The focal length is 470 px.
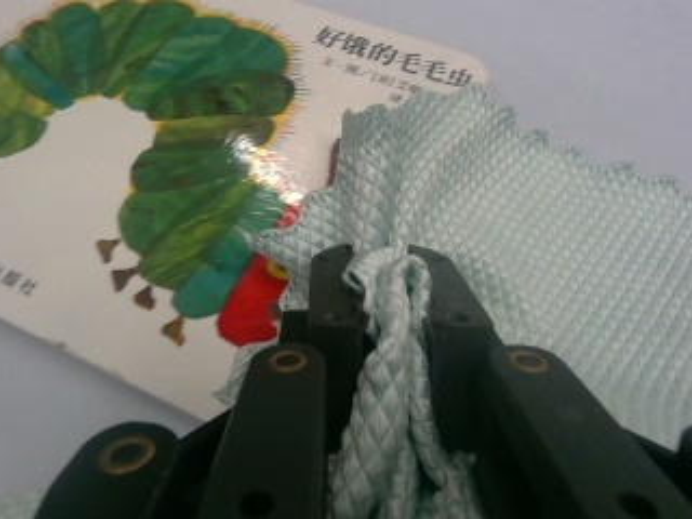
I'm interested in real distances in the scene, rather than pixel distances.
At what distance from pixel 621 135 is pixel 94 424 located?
0.17 meters

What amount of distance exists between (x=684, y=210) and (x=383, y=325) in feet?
0.27

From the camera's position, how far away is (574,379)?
0.07 metres

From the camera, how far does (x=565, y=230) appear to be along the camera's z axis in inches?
4.30

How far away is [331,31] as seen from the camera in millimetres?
152

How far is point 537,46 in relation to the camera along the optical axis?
0.16m

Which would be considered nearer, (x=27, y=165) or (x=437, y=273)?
(x=437, y=273)

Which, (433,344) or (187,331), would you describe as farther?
(187,331)

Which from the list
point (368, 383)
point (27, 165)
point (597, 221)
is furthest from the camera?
point (27, 165)

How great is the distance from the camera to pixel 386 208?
97mm

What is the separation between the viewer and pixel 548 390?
0.206ft

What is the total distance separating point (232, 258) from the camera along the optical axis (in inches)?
4.75

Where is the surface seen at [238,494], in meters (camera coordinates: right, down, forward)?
(-0.011, 0.023, 0.047)

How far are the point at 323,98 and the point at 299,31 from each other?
2.9 cm

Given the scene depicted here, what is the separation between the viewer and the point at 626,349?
0.310ft

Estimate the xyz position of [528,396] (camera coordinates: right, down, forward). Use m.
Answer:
(0.024, 0.018, 0.061)

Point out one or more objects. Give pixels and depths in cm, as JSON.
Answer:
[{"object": "pale green quilted cloth", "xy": [574, 260], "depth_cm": 10.3}]

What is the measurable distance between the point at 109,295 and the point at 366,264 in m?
0.07
